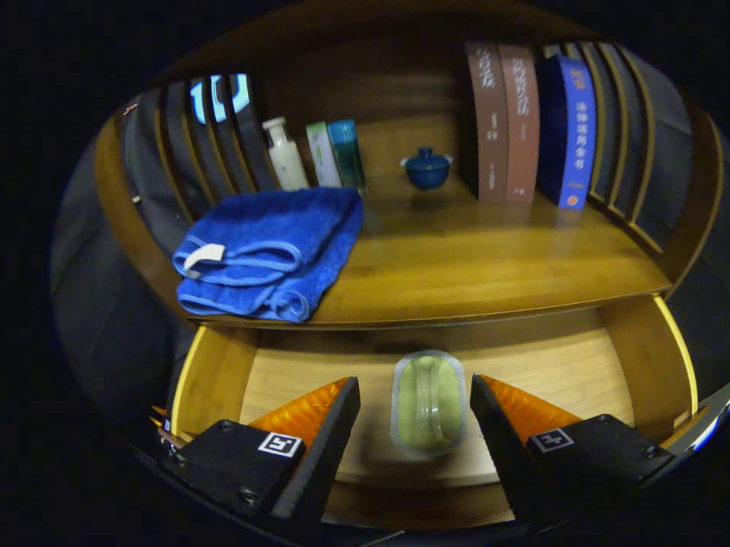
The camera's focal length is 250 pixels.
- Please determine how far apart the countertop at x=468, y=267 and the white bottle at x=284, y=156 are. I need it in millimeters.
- 310mm
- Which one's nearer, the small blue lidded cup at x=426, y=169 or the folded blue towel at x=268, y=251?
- the folded blue towel
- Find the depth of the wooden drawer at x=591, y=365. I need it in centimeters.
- 17.3cm
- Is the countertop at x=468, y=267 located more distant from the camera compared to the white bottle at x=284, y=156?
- no
